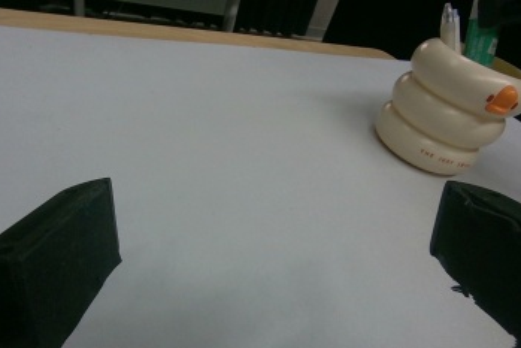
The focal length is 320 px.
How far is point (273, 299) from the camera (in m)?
0.164
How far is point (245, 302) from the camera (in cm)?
15.8
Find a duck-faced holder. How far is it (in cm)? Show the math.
Position in the image: (457, 96)
Edges: (399, 77), (498, 136)
Apparent span = √((498 - 399)² + (136 - 77)²) = 115 px
Physical span ≈ 9.7 cm
Distance = focal length × physical span / apparent span = 320 × 9.7 / 115 = 27.0 cm
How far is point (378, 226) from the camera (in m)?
0.229
